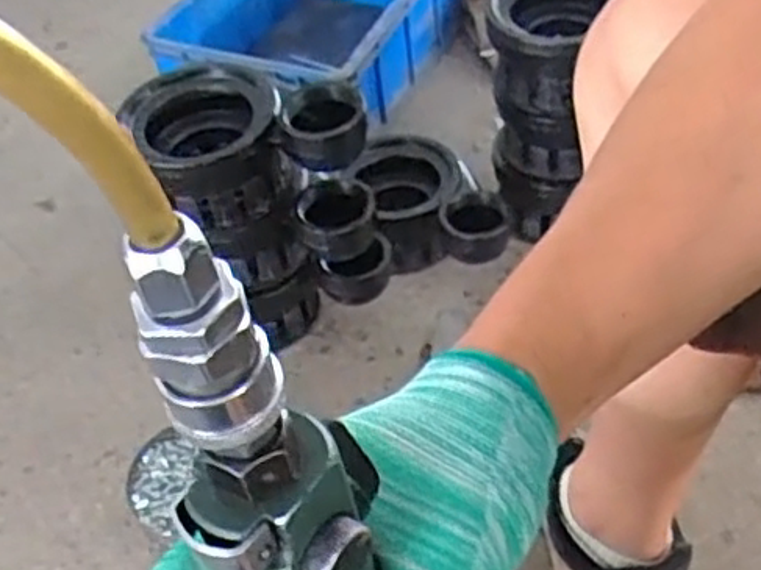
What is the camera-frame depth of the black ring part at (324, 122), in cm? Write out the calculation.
Edges: (324, 81), (324, 174)
True size across the view ≈ 8.2 cm
Size in the image = 174 - 81 = 93 px
Focal length ≈ 930 px
Distance from the camera = focal length × true size / size in the image = 930 × 8.2 / 93 = 82.0 cm
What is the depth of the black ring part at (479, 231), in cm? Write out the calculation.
Edges: (475, 189), (475, 264)
True size across the view ≈ 7.9 cm
Size in the image = 264 - 189 = 75 px
Distance from the camera = focal length × true size / size in the image = 930 × 7.9 / 75 = 98.0 cm
